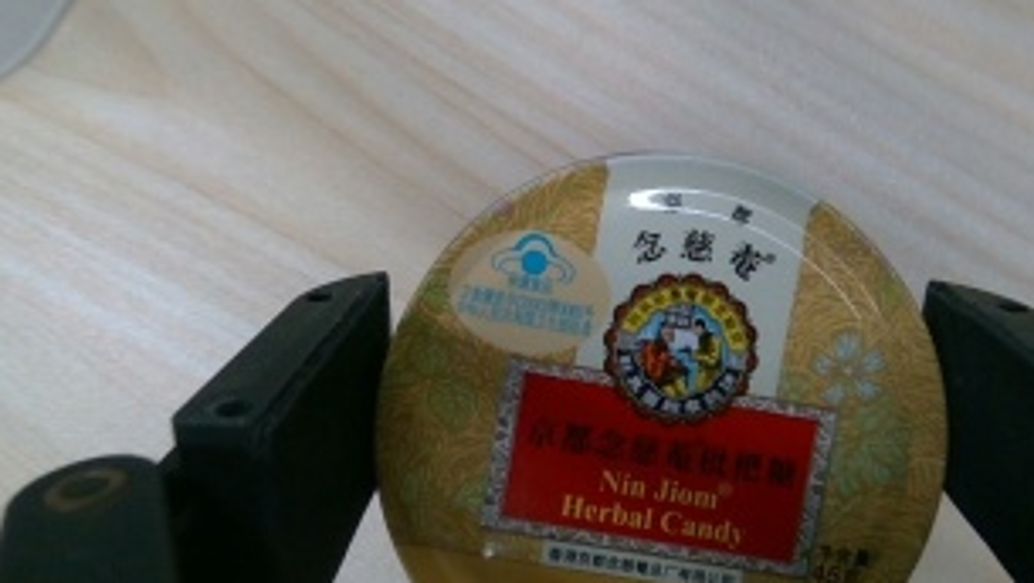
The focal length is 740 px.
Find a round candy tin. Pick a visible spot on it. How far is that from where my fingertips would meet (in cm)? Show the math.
Where the fingertips would meet: pixel (636, 307), depth ≈ 11.2 cm
Round candy tin: pixel (662, 394), depth ≈ 8.0 cm
Forward = object depth - fingertip depth = 8.0 - 11.2 = -3.2 cm
Right of the fingertips ≈ 0.0 cm
Down from the fingertips ≈ 0.8 cm
Total distance = √(forward² + right² + down²) = √((-3.2)² + 0.0² + 0.8²) = 3.3 cm
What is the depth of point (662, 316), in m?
0.080
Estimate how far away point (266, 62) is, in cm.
15.4
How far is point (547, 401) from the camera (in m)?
0.081
